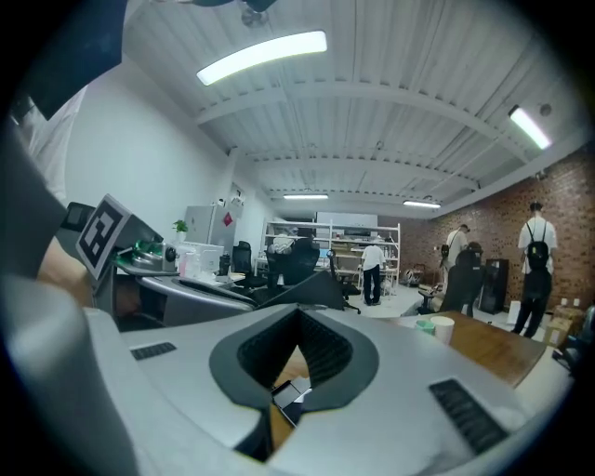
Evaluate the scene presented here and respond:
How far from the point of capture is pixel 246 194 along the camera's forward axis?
2.70 m

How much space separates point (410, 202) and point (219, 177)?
13.429 feet

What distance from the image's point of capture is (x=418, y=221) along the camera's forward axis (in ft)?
12.92

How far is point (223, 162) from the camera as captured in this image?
85.69 inches

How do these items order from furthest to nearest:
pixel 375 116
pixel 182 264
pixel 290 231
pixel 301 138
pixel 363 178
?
1. pixel 290 231
2. pixel 363 178
3. pixel 301 138
4. pixel 375 116
5. pixel 182 264

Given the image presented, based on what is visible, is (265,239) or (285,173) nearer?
(285,173)

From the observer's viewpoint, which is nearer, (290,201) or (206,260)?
(206,260)

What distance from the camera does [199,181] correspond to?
5.771 ft

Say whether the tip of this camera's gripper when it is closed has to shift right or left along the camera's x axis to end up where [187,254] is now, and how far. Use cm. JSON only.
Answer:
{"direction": "left", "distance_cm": 66.9}

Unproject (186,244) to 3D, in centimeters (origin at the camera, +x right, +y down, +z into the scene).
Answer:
(-89.2, 6.2, 95.9)

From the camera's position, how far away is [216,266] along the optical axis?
3.541 feet

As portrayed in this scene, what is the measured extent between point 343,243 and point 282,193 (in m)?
2.23

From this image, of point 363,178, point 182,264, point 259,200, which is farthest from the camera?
point 259,200

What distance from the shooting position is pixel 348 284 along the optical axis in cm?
214.2

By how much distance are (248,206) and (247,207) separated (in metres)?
0.05

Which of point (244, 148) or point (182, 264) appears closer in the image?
point (182, 264)

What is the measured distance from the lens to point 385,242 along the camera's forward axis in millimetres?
3347

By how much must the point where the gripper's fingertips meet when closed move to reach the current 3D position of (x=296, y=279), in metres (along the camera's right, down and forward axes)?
(-0.005, 0.436, 1.443)

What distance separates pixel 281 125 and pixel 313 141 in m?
0.59

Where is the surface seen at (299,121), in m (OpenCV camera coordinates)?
(0.038, -1.639, 1.669)

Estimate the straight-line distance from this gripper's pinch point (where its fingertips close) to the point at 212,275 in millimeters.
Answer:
1056

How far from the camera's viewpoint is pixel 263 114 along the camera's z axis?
1.57 metres

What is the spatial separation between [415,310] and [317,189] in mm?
3468

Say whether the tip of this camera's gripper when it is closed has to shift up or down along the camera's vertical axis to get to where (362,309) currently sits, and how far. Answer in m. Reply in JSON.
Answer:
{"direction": "down", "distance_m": 1.244}

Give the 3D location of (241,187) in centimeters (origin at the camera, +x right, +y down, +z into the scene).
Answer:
(-105.6, -92.8, 247.1)

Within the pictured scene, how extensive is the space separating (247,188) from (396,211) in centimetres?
410.0

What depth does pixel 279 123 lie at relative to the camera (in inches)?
67.93
